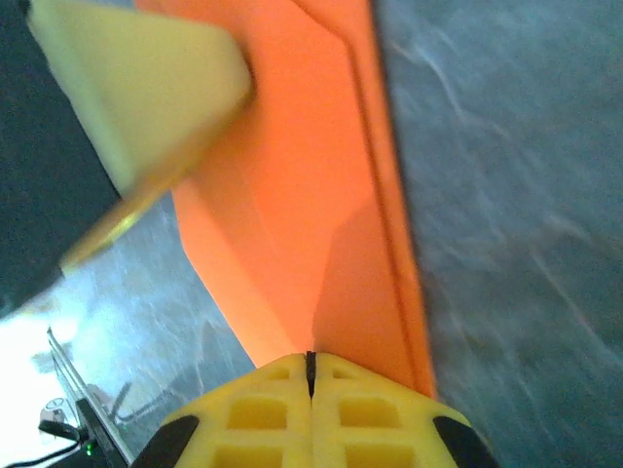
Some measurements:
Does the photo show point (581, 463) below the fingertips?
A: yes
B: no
A: yes
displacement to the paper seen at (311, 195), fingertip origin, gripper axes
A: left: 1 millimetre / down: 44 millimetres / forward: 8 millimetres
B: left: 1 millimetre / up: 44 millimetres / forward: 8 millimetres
B: left: 1 millimetre / up: 44 millimetres / forward: 8 millimetres
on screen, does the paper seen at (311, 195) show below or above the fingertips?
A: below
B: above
B: above
